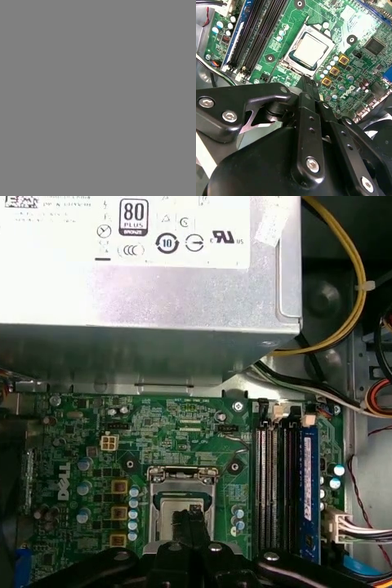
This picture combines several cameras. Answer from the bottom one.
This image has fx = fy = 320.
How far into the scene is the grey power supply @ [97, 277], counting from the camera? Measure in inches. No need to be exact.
Around 4 inches.
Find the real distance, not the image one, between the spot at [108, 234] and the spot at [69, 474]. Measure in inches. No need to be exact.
Around 7 inches.
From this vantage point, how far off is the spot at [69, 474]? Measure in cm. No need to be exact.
Around 22 centimeters.
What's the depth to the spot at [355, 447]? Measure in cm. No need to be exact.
Around 25 centimeters.
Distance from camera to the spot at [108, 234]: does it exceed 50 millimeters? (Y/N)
Y.
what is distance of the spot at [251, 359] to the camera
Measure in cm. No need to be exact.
Around 14 centimeters.
